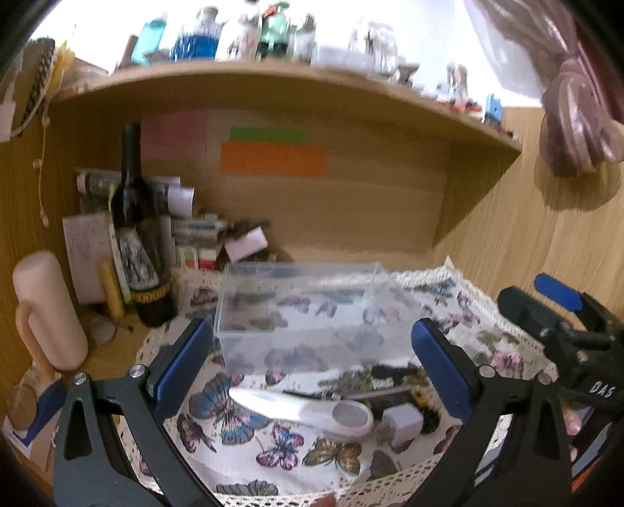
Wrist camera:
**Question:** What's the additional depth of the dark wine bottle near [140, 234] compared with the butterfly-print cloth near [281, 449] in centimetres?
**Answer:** ~8 cm

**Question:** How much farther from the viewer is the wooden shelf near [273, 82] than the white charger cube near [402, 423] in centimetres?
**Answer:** ~5 cm

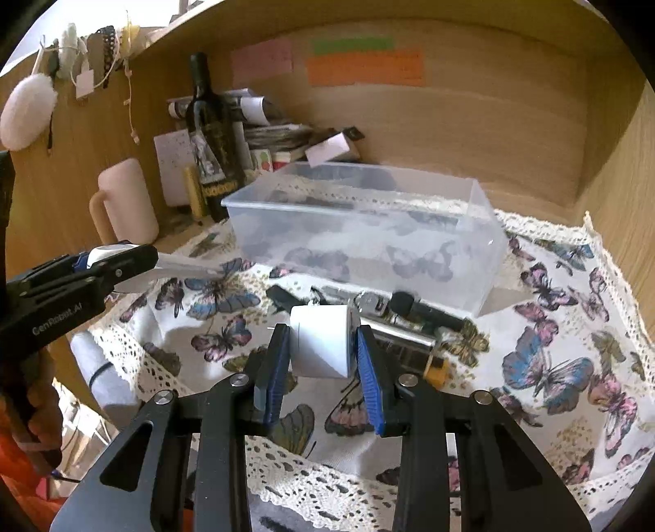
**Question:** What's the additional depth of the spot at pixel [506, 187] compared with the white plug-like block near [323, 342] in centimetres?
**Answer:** ~23 cm

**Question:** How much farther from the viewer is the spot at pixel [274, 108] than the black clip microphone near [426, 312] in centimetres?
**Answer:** ~20 cm

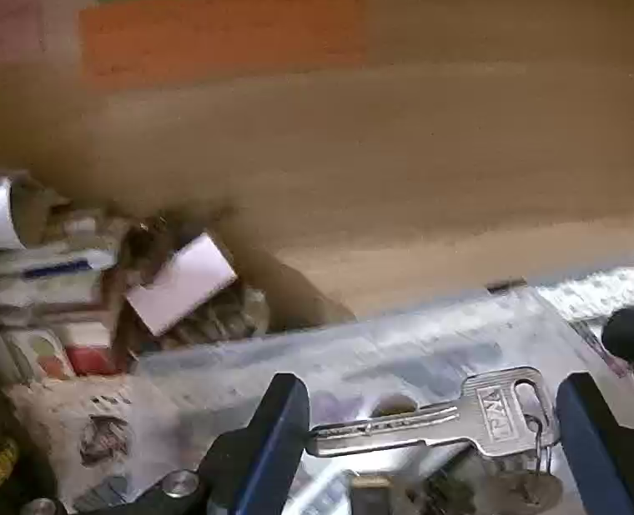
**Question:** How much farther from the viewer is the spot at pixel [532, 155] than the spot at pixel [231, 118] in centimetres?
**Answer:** ~6 cm

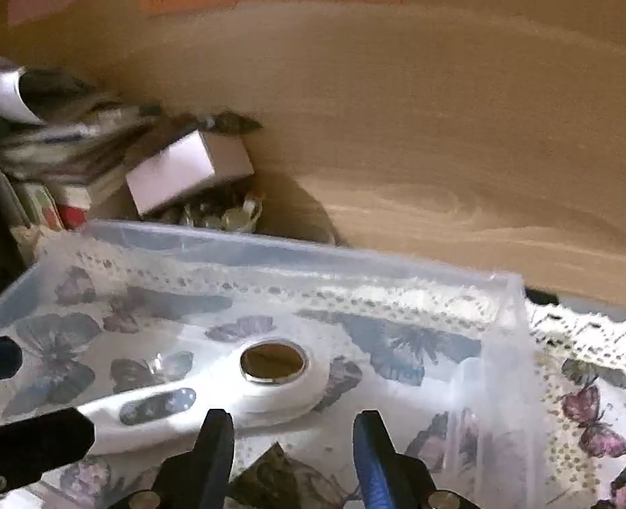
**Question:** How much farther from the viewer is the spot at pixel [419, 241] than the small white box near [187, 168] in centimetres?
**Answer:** ~6 cm

